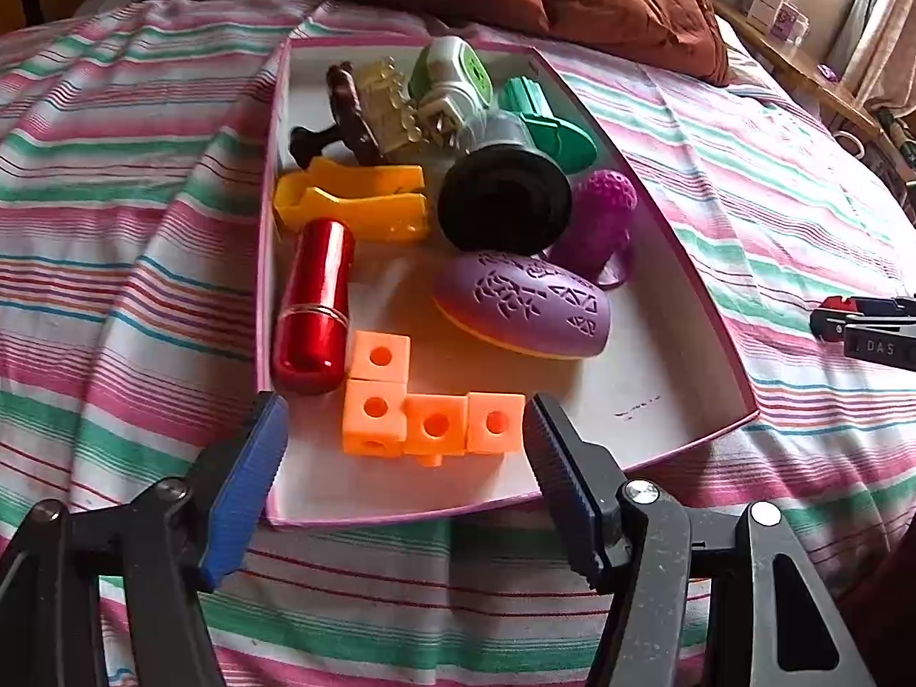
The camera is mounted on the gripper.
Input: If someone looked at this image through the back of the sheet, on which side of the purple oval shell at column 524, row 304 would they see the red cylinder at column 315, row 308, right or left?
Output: right
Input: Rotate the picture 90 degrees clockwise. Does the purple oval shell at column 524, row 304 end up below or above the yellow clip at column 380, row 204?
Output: below
